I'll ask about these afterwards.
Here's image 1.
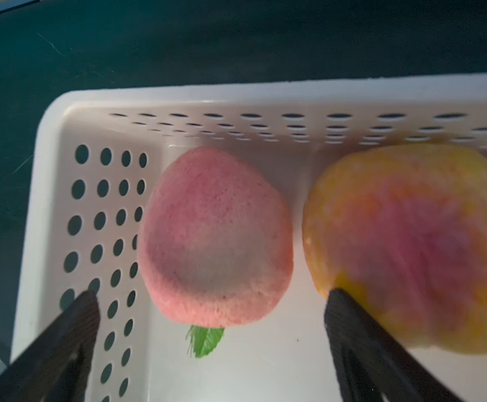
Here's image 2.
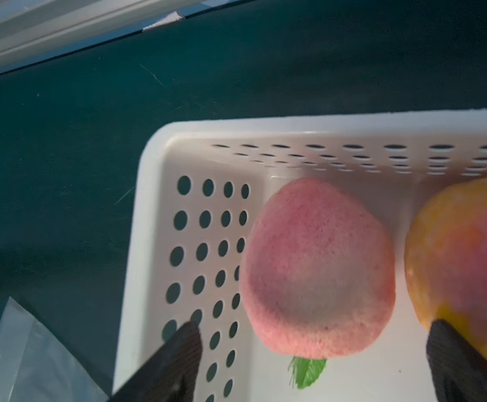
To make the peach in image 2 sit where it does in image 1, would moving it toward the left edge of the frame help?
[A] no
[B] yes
[B] yes

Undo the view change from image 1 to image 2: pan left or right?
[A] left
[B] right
[B] right

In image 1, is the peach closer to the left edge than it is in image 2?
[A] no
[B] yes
[B] yes

